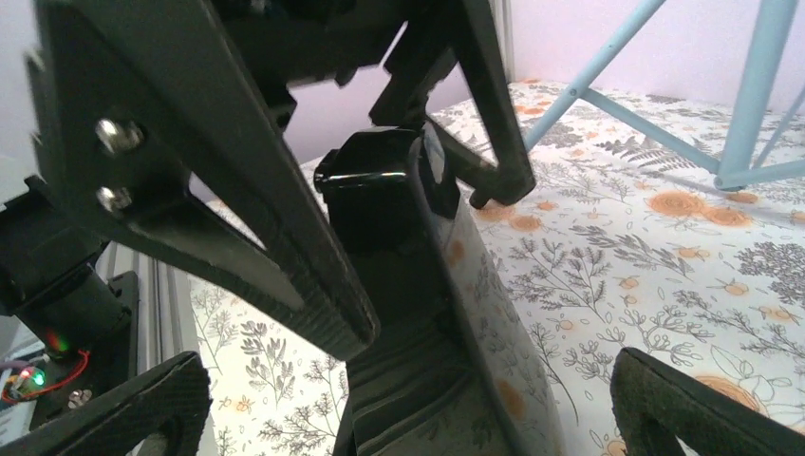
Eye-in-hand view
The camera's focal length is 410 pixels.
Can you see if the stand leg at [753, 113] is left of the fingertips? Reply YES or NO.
NO
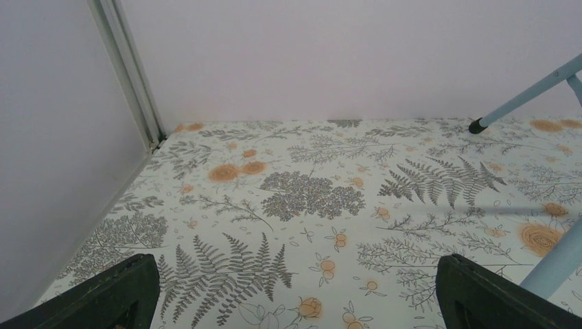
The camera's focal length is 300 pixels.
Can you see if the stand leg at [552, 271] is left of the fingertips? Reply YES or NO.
NO
